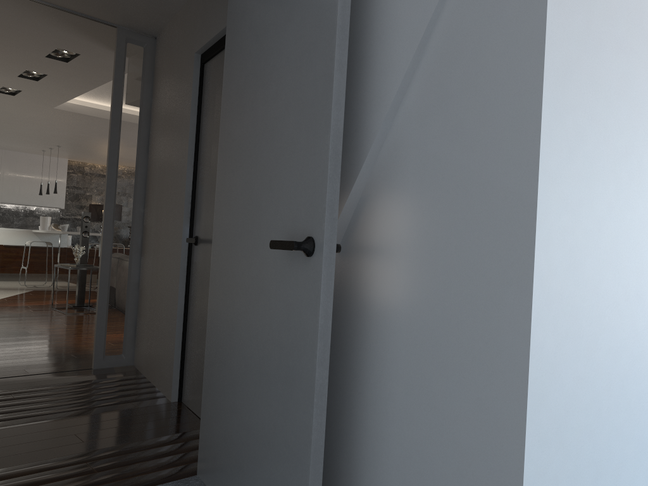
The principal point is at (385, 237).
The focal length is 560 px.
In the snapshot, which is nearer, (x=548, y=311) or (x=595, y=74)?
(x=548, y=311)

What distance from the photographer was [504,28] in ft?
4.21

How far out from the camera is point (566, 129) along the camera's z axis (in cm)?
123

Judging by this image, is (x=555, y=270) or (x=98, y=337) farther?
(x=98, y=337)

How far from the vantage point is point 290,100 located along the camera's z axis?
5.85ft

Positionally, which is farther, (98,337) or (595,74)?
(98,337)

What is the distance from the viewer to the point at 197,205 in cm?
330

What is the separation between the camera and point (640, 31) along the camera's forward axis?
4.61ft

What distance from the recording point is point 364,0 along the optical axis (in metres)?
1.71

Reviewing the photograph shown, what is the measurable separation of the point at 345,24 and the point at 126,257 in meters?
3.25

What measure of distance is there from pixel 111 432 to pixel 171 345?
0.71 meters

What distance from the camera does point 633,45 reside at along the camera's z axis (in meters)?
1.39

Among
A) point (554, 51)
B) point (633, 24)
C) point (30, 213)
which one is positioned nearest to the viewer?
point (554, 51)

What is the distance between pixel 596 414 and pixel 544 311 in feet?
1.07

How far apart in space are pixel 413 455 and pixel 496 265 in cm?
57

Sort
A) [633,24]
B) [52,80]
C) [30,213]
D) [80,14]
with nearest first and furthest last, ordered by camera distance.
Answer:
[633,24] < [80,14] < [52,80] < [30,213]

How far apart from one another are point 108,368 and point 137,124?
1813 millimetres

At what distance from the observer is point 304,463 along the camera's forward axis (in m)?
1.56

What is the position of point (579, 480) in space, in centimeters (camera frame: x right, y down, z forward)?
(45, 56, 127)

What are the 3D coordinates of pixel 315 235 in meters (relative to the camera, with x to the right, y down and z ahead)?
(-0.20, -0.01, 1.59)

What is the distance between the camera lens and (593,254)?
1.30 meters

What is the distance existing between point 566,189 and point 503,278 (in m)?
0.24

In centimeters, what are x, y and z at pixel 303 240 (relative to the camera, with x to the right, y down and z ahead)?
(-24, 1, 160)
